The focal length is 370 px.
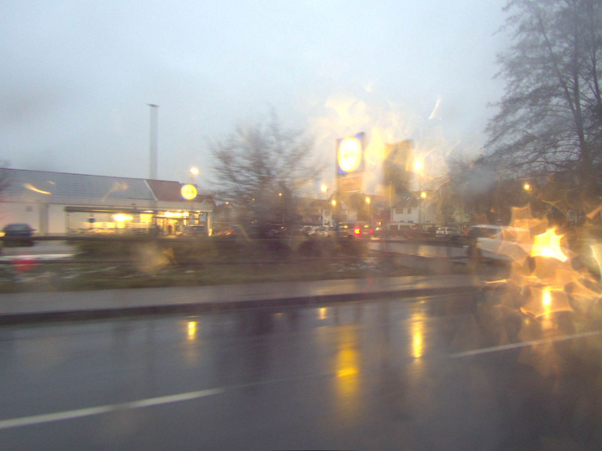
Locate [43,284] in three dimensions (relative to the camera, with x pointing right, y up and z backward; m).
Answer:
(-5.57, -1.24, -8.27)

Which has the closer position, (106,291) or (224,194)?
(106,291)

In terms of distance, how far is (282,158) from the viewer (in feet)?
55.4

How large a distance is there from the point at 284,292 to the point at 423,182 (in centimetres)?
2204

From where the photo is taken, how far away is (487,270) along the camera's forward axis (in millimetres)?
12808

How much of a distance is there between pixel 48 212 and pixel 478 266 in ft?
136

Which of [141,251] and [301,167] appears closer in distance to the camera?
[141,251]

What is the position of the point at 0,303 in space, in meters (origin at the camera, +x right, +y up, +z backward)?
(-5.63, -1.40, -7.20)

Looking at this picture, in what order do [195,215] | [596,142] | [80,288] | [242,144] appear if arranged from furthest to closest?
[195,215]
[596,142]
[242,144]
[80,288]

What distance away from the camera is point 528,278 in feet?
37.4

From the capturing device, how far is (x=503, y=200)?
27429 millimetres

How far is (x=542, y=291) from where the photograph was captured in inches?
531

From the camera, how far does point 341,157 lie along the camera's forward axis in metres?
19.9

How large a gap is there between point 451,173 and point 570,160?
21.8 feet

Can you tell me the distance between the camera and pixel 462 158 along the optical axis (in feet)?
86.3

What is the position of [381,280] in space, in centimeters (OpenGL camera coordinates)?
(221, -144, -1002)

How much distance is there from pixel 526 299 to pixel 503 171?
11.6 m

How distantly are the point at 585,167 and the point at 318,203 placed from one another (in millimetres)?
13396

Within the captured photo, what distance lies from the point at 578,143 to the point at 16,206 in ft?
155

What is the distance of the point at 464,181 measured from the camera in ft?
79.2

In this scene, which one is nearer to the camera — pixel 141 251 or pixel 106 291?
pixel 106 291

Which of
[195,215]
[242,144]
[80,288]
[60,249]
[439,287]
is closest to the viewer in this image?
[80,288]

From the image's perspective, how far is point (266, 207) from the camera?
17724mm
